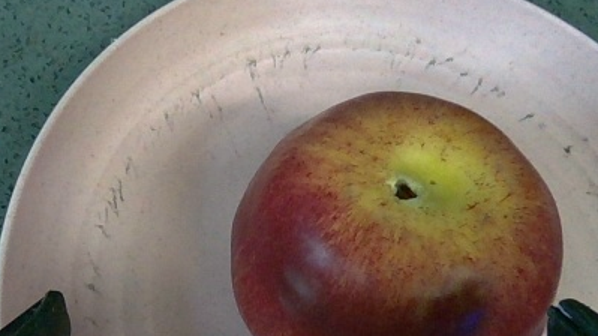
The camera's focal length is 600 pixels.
the apple at (397, 236) from gripper fingertips: 3 cm.
